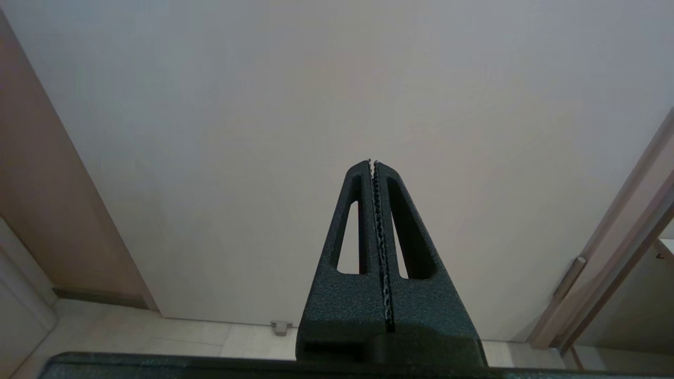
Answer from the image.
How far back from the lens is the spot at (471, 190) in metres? 0.553
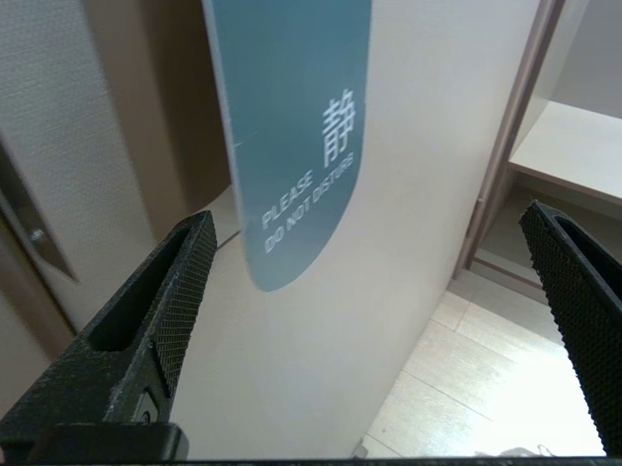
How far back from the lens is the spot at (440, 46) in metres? 0.433
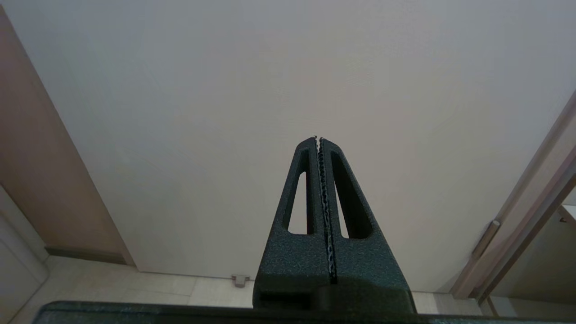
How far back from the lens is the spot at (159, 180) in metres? 0.646
